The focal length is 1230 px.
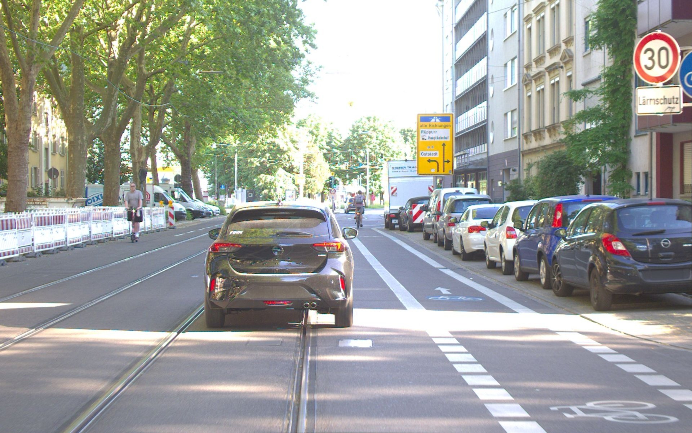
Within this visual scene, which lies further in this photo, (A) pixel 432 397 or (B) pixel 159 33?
(B) pixel 159 33

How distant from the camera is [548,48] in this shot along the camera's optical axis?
59.3 metres

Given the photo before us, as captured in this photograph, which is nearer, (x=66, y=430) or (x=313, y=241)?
(x=66, y=430)

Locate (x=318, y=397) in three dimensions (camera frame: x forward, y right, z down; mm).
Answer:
(9332, -189, 1386)

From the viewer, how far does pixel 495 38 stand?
77964 mm

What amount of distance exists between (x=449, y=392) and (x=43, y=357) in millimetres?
4077

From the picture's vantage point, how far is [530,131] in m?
63.4

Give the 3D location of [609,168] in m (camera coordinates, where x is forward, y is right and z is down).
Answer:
(41.31, 8.88, -1.44)

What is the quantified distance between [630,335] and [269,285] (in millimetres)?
4064

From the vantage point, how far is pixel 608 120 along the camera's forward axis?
42.1m

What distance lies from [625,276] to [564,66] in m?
37.8

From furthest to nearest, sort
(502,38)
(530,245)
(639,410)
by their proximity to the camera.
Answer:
(502,38)
(530,245)
(639,410)

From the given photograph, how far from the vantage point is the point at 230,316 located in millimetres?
13580

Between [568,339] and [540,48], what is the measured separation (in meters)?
50.2

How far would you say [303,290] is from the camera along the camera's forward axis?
13185mm

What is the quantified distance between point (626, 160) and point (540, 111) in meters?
21.5

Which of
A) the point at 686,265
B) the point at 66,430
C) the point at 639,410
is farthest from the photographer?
the point at 686,265

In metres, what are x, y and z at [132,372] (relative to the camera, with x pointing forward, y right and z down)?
(10.46, -1.79, 1.35)

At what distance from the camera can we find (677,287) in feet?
52.1

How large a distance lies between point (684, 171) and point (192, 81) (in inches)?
1738

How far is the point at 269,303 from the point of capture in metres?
13.1

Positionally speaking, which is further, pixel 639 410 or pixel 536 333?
pixel 536 333

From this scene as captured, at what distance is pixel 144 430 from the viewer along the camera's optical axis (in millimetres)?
8034
